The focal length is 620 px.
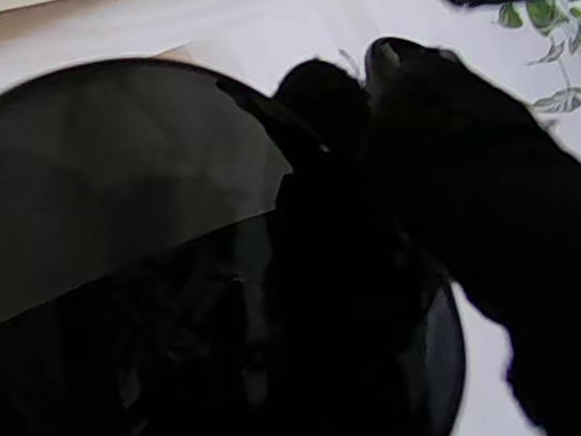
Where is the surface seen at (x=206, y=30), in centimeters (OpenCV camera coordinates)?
(-8.5, -18.7, 59.2)

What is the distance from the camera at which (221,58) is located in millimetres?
606

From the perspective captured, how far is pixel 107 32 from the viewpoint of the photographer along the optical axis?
0.522 m

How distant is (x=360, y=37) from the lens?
721mm

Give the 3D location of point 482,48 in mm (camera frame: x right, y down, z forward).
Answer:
(251, -225, 822)

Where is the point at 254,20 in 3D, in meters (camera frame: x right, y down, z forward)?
(-0.040, -0.213, 0.644)

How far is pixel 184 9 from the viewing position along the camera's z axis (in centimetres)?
58.1

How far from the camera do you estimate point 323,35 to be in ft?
2.278

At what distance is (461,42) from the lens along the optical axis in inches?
31.69

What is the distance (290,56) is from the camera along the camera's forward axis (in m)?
0.661

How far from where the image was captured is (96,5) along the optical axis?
518 mm

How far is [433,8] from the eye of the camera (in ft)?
2.612
